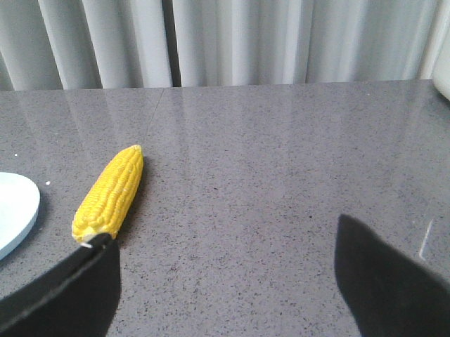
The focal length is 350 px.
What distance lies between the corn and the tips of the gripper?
approx 0.275 meters
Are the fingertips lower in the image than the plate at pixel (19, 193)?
Yes.
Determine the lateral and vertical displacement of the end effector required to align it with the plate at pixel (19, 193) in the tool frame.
Move 0.266 meters to the left and 0.126 meters down.
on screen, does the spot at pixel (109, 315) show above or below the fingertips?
In the photo, the spot at pixel (109, 315) is below the fingertips.
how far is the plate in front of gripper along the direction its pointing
0.304 meters forward.
